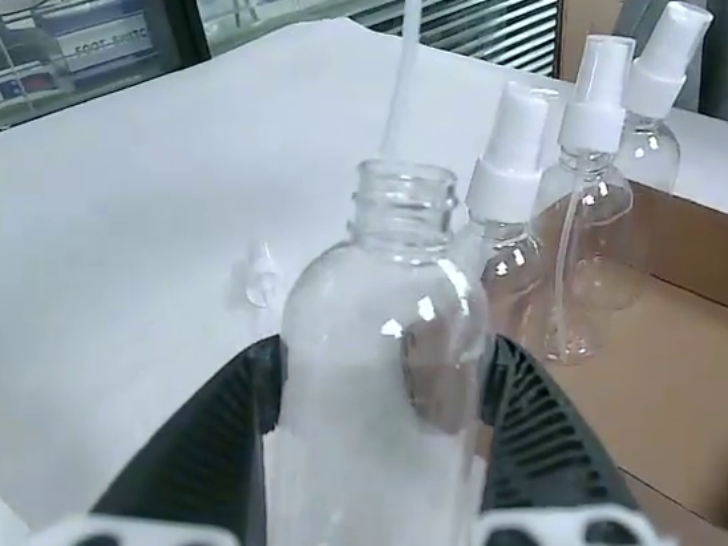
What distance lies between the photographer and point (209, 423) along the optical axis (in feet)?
0.329

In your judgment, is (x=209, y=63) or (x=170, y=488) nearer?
(x=170, y=488)

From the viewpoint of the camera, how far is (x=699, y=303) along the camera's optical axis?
1.017 ft

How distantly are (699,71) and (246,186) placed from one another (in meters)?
0.367

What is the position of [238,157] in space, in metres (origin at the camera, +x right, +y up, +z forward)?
(-0.103, 0.095, 0.495)

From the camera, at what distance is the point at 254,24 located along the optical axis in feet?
2.681

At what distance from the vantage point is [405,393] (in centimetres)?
12.2

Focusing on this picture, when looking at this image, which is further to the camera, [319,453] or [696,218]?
[696,218]

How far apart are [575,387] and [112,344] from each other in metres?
0.246

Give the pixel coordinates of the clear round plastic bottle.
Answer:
(377, 379)

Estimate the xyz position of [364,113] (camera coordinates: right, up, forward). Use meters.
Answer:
(0.001, 0.142, 0.534)

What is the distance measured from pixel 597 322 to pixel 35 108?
646 millimetres

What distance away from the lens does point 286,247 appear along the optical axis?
1.298ft

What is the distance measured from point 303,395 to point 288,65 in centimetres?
58.0

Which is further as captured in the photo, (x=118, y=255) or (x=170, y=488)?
(x=118, y=255)

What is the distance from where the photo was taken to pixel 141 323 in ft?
1.159

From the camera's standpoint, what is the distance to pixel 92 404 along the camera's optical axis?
0.312 metres

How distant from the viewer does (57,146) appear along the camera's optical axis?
0.549 m
